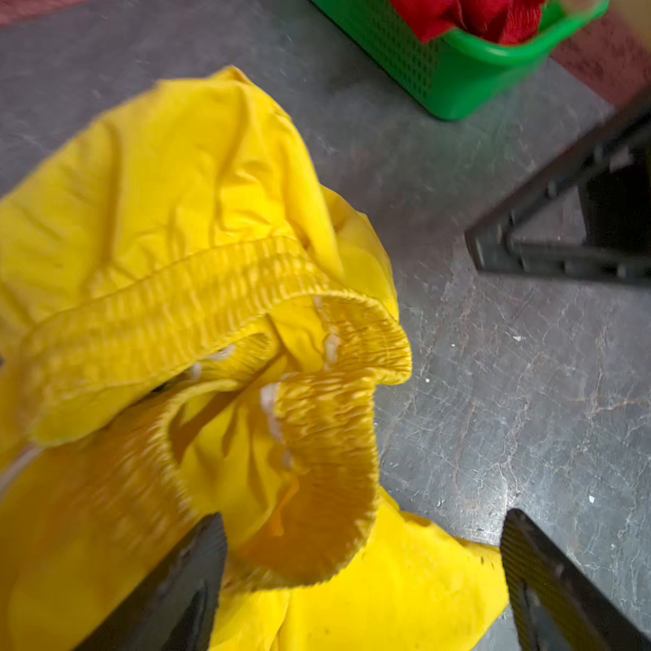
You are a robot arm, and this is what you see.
how far forward along the tool axis is the basket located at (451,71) relative to the finger tips
(A) 0.348 m
(B) 0.540 m
A
Say the move that gets the fingers lined up with the basket.
(A) 0.089 m right / 0.132 m up
(B) 0.089 m left / 0.132 m down
(C) 0.089 m left / 0.132 m up
(D) 0.089 m right / 0.132 m down
A
